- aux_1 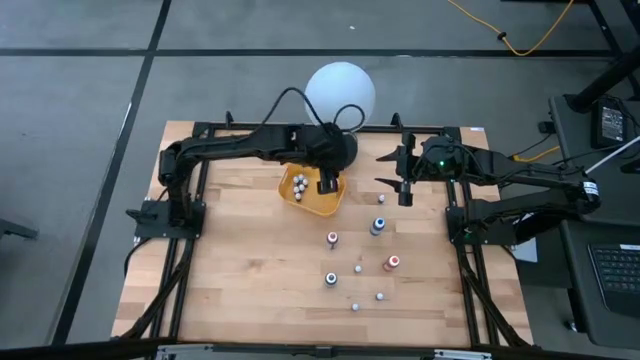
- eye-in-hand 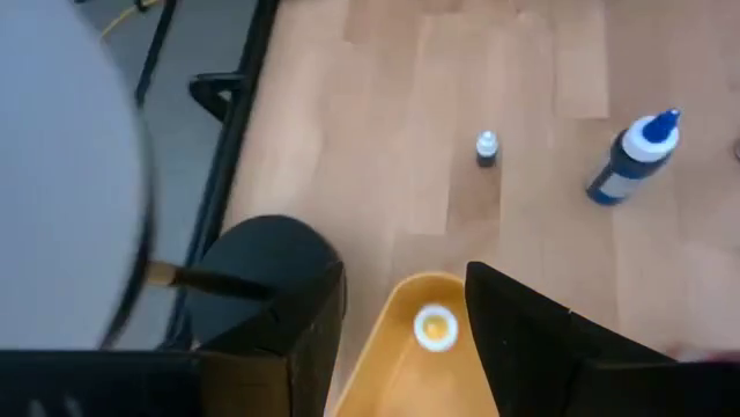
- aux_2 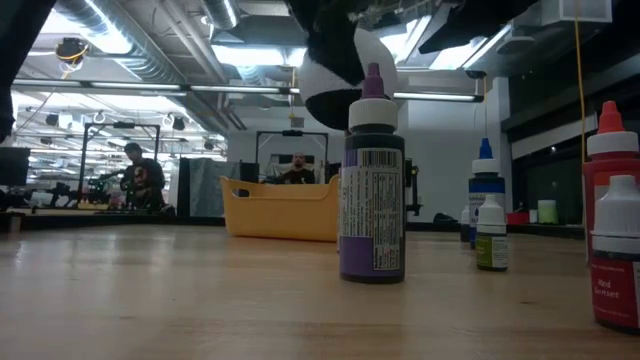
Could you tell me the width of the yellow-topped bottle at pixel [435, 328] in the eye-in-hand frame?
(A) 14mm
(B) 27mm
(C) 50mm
(B) 27mm
